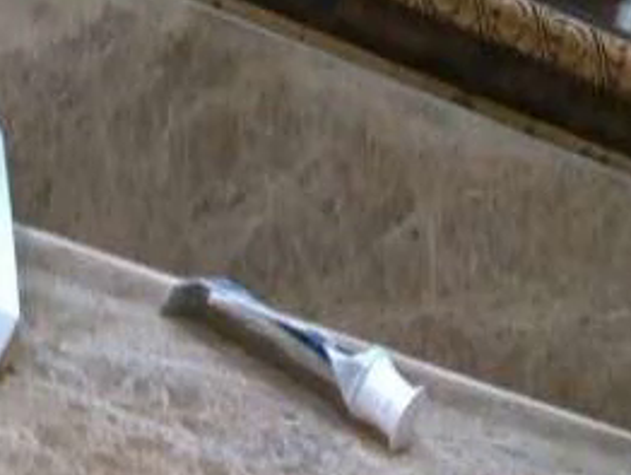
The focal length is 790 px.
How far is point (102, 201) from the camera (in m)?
0.466
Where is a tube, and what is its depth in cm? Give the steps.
Pixel: (362, 377)
Edges: (189, 280), (414, 414)
Size in pixels = √((414 − 189)² + (414 − 280)²) = 262 px
Physical size ≈ 13.7 cm
Depth = focal length × physical size ÷ size in pixels = 790 × 13.7 ÷ 262 = 41.3 cm
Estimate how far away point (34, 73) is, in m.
0.446
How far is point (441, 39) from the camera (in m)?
0.456
